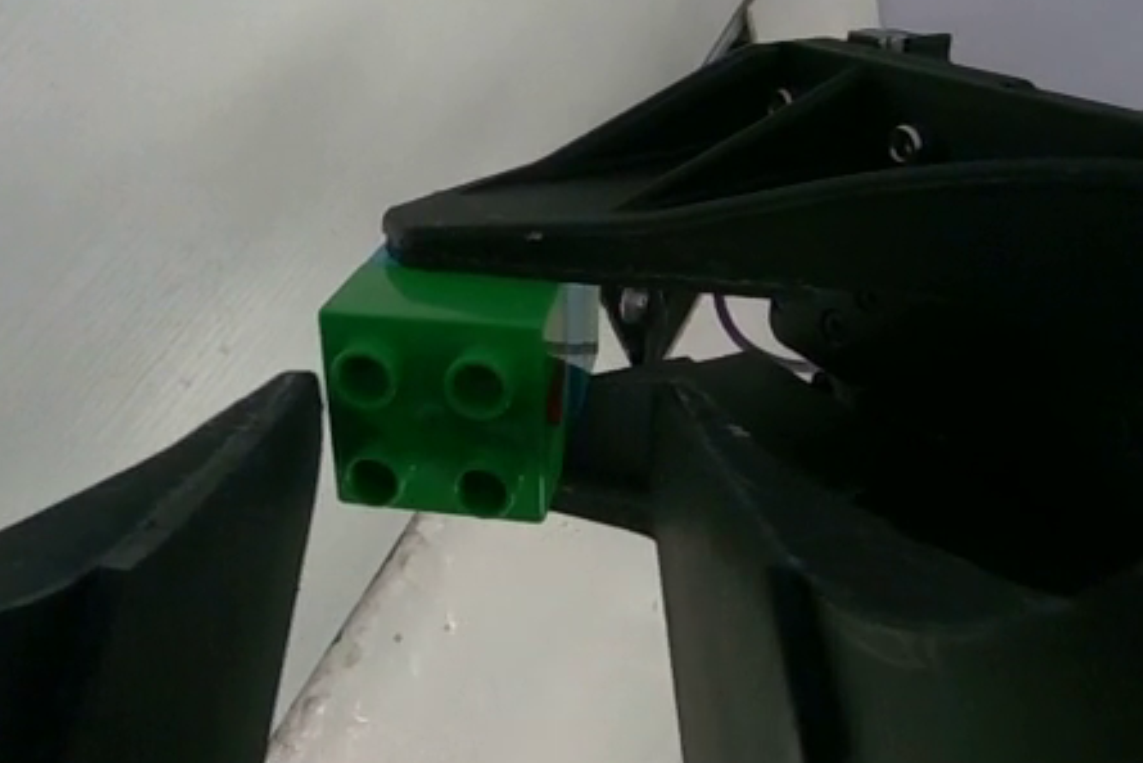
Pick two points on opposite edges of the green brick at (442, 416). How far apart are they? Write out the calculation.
Physical span: about 3.4 cm
Edges: (426, 510), (467, 275)
Span in the image = sqrt((467 - 426)^2 + (510 - 275)^2) = 239 px
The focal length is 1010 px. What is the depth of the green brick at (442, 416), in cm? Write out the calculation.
Depth = focal length * physical span / span in the image = 1010 * 3.4 / 239 = 14.4 cm
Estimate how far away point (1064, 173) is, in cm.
11.8
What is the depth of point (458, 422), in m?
0.14
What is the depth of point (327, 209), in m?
0.37
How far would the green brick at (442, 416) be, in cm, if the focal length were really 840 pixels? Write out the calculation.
Depth = focal length * physical span / span in the image = 840 * 3.4 / 239 = 11.9 cm
